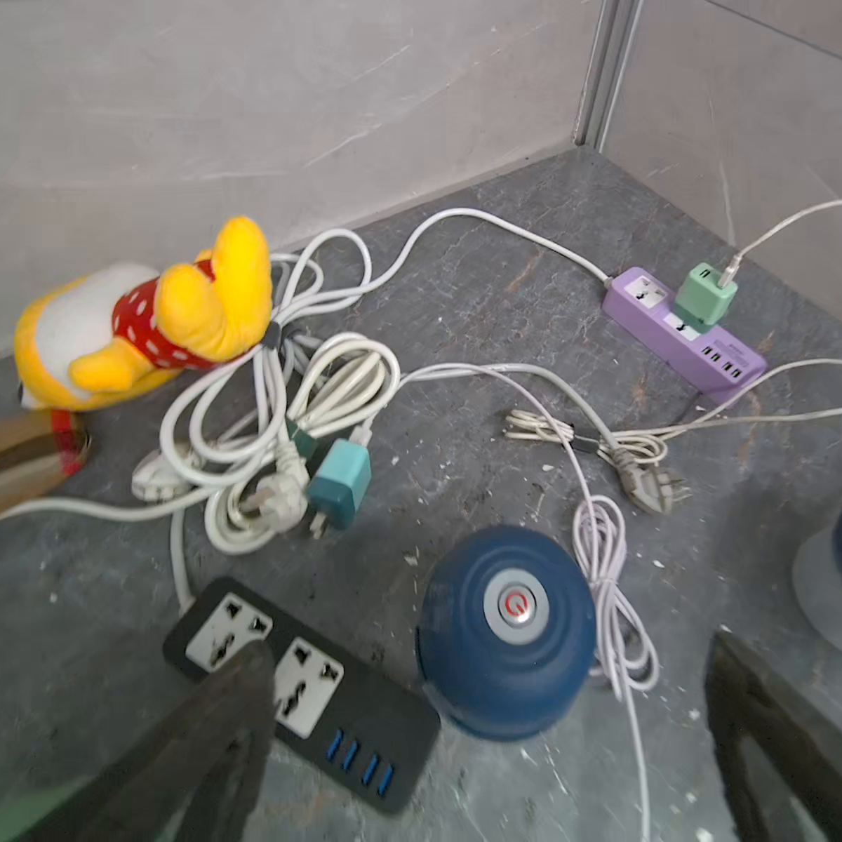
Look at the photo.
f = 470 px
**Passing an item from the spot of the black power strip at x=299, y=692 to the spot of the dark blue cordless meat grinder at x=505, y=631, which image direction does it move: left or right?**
right

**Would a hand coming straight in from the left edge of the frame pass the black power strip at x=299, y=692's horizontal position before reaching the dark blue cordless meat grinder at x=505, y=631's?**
yes

